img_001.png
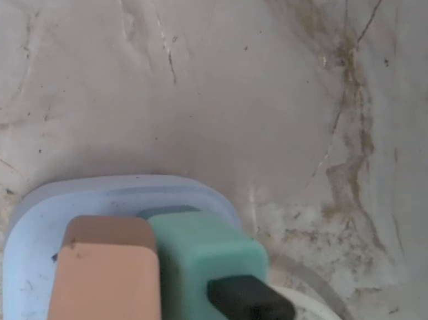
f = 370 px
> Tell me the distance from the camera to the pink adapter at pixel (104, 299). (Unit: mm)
80 mm.
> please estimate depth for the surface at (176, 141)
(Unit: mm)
174 mm.
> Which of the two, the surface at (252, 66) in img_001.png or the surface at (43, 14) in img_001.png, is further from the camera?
The surface at (252, 66) in img_001.png.
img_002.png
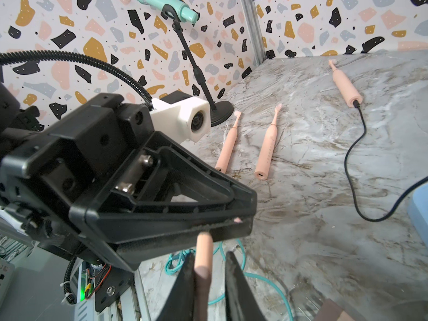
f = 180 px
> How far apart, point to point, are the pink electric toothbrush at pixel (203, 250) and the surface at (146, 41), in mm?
645 mm.
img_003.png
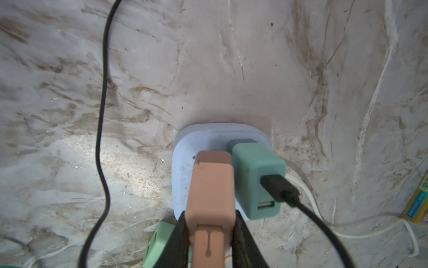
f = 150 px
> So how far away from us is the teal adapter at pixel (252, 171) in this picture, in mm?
92 mm.
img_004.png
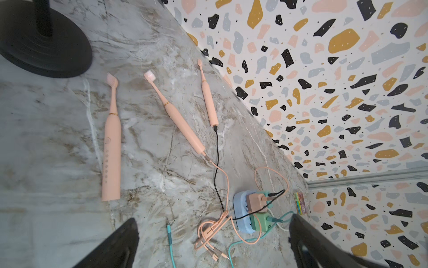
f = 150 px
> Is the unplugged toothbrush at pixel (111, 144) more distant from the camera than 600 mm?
No.
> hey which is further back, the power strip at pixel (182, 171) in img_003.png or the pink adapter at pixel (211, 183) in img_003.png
The power strip.
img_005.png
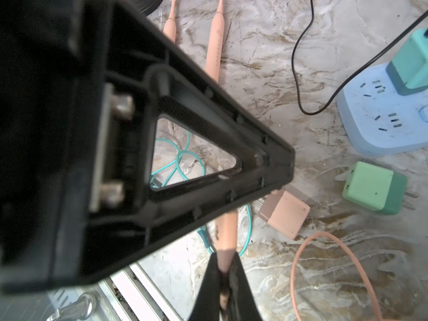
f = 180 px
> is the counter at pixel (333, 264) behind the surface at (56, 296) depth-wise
No.
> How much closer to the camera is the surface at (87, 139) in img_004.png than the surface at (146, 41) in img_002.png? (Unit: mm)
313 mm.
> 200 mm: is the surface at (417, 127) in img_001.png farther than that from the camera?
Yes.
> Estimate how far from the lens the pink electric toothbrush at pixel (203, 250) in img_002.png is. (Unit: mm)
81 mm.
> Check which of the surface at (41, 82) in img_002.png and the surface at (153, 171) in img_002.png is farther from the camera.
The surface at (41, 82) in img_002.png.
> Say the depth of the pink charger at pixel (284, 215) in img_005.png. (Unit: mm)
194 mm.
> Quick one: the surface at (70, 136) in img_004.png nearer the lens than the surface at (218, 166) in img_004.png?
Yes.
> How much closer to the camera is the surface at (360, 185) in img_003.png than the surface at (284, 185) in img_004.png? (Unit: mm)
413 mm.
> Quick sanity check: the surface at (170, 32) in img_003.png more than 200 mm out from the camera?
No.
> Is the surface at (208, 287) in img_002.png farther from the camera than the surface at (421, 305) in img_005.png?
No.
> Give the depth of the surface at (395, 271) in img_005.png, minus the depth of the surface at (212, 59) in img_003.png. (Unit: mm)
31 mm.
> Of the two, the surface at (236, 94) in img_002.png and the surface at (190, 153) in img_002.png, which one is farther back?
The surface at (236, 94) in img_002.png.
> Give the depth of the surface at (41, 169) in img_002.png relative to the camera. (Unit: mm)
74 mm.
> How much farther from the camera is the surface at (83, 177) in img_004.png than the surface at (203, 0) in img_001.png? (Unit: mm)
53 mm.
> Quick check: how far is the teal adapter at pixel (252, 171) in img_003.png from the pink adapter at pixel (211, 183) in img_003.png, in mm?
26 mm.
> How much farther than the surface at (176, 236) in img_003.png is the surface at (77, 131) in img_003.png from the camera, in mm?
68 mm.
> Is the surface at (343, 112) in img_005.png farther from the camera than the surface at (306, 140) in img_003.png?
Yes.
